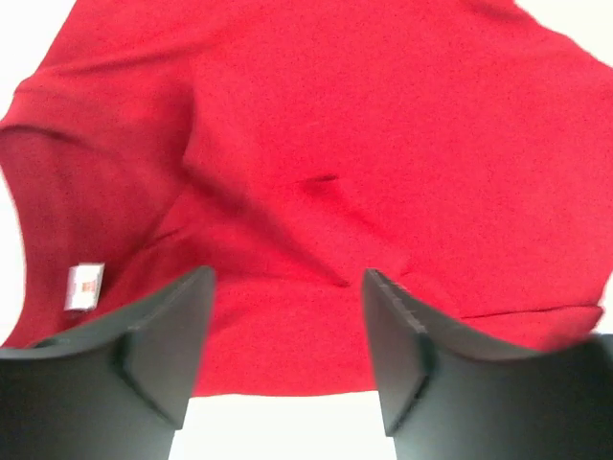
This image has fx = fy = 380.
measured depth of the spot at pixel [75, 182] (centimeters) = 20
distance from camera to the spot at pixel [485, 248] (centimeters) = 35
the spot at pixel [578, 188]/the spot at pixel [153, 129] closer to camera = spot at pixel [153, 129]
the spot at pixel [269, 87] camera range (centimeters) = 23
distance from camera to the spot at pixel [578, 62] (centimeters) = 32
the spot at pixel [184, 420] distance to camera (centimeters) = 12
